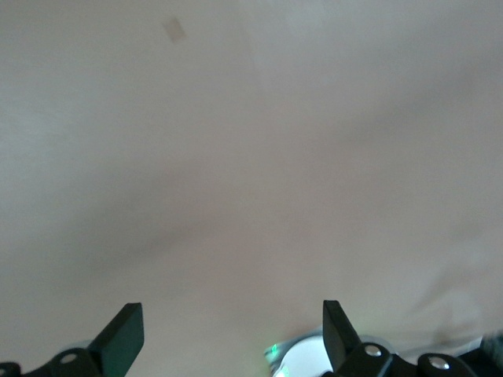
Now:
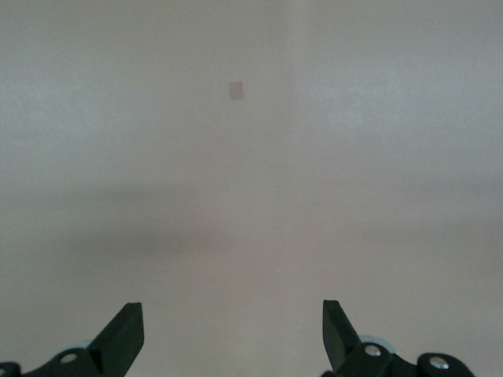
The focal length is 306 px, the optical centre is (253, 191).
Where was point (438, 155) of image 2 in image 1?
[419, 23]
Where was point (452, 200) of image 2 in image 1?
[445, 68]
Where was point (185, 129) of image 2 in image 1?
[136, 96]
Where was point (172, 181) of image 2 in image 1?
[147, 157]
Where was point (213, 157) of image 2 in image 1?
[179, 115]
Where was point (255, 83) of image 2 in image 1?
[191, 12]
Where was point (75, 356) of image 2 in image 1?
on the gripper
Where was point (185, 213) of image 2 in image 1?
[174, 185]
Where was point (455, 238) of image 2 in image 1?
[457, 108]
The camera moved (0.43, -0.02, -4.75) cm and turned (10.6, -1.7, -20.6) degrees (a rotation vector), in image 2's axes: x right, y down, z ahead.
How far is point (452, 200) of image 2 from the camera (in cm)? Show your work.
Match in image 1: (445, 68)
Lens distortion: small
Without the rotation = (445, 68) rotated by (-10.6, 1.7, 20.6) degrees = (472, 201)
Disparity in x = 472 - 452 = 20 px
Pixels from centre = 472 - 253 = 219 px
Depth = (focal length * move right - pixels from centre * move ahead) / disparity = (306 * 0.43 - 219 * (-4.75)) / 20 = (131.58 - (-1040.25)) / 20 = 1171.83 / 20 = 58.6 cm
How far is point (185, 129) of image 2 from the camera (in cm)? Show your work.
Match in image 1: (136, 96)
Lens distortion: small
Without the rotation = (136, 96) rotated by (-10.6, 1.7, 20.6) degrees = (180, 124)
Disparity in x = 180 - 185 = -5 px, too small to triangulate
Depth ≈ 53.6 cm
